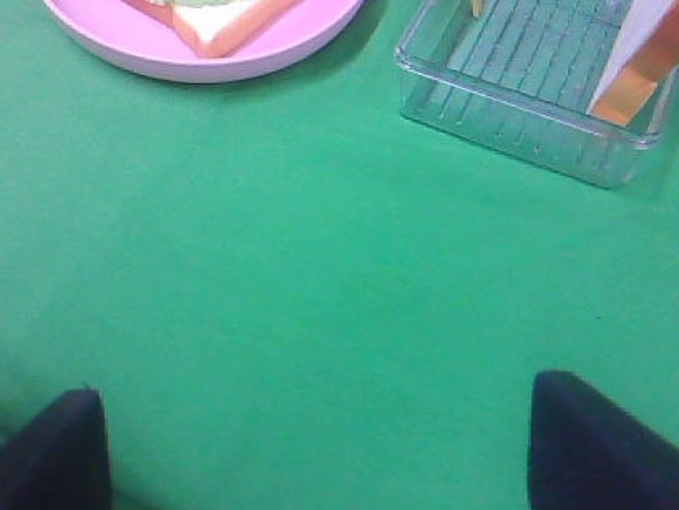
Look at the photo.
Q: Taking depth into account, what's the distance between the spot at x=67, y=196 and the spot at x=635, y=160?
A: 282 millimeters
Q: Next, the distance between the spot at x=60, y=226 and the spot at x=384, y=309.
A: 164 millimeters
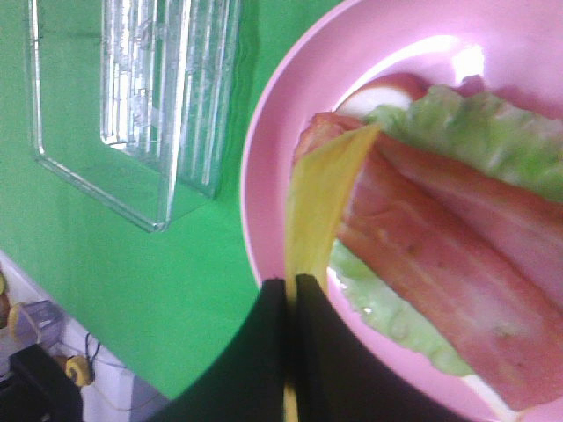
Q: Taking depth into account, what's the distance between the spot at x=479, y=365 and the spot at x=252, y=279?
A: 147 millimeters
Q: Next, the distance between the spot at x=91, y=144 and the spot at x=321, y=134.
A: 229 millimeters
